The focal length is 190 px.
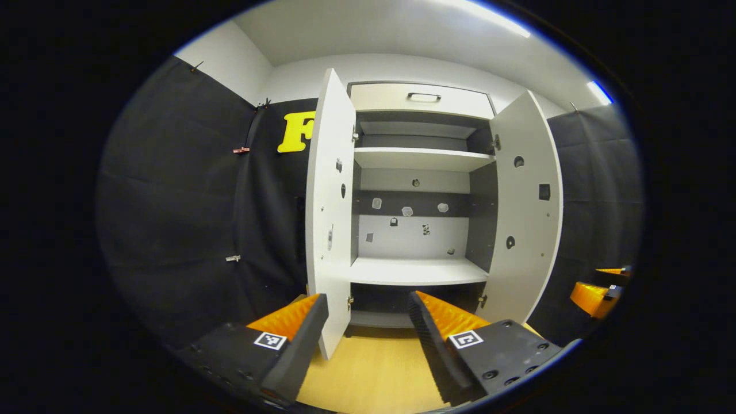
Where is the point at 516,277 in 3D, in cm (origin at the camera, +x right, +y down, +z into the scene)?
(36.9, 19.0, 31.5)

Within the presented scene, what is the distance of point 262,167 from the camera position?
839 mm

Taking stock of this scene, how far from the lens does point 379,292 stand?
0.73 metres

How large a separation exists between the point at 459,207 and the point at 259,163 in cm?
102.4

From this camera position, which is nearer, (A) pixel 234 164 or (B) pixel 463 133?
(B) pixel 463 133

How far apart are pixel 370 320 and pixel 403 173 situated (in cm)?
67.6

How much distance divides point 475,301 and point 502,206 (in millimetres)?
410

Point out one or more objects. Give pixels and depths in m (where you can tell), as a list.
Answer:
- white top drawer [420,99]: 0.473 m
- tall white double-door shoe cabinet [422,172]: 0.758 m
- pale wooden floor [368,376]

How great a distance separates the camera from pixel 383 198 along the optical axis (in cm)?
77.9

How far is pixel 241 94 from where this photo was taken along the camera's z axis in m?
0.79

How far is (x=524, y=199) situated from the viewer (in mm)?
318

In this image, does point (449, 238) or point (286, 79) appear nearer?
point (449, 238)

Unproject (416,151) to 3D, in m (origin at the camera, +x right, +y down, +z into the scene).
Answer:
(0.144, -0.196, 0.506)

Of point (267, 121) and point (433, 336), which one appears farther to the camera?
point (267, 121)

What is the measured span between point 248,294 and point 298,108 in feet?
4.17

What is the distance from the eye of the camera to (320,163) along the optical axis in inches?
12.08

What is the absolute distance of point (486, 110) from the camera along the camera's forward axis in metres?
0.43

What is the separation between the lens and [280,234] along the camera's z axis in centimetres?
82.5
